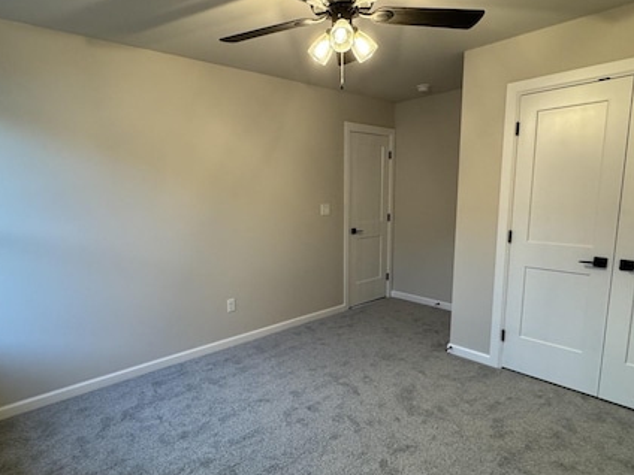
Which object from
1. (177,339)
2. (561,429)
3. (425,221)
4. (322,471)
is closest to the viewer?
(322,471)

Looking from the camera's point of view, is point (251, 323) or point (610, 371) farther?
point (251, 323)

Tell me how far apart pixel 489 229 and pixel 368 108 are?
2.19 metres

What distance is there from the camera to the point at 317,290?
424cm

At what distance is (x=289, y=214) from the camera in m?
3.88

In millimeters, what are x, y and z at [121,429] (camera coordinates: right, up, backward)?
(-1197, -1175, -2266)

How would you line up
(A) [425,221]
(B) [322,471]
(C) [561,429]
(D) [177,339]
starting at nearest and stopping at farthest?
(B) [322,471], (C) [561,429], (D) [177,339], (A) [425,221]

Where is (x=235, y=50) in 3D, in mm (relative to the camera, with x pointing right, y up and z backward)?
(-616, 1384, -2909)

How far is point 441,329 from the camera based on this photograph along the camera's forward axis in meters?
3.93

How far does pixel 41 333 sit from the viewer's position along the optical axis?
8.14ft

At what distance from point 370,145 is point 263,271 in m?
2.02

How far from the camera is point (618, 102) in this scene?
2.48 meters

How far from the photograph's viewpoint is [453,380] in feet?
9.47

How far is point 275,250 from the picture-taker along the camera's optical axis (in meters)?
3.80

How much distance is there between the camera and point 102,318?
274 centimetres

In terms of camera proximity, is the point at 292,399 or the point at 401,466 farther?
the point at 292,399

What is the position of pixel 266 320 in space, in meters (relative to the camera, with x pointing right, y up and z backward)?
(-0.51, -0.83, -3.78)

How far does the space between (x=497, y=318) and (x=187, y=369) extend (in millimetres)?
2479

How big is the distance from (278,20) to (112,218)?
1753 millimetres

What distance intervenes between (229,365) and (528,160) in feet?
8.98

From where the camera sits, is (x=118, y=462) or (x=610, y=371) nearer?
(x=118, y=462)

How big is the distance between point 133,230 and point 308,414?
1827mm

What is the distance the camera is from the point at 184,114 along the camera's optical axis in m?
3.06
